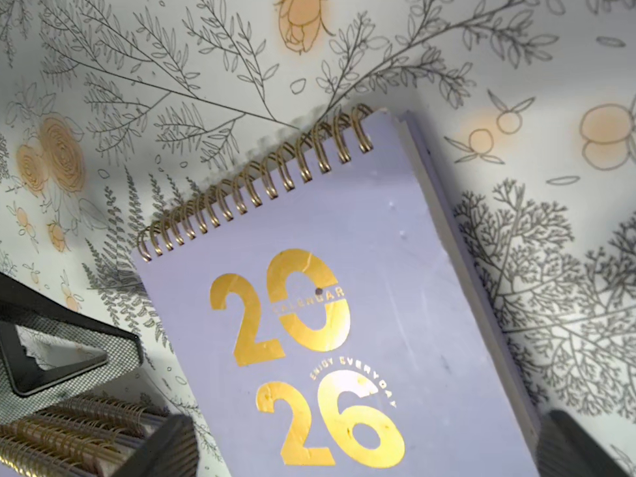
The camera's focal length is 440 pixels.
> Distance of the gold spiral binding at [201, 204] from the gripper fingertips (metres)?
0.118 metres
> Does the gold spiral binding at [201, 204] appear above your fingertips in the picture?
yes
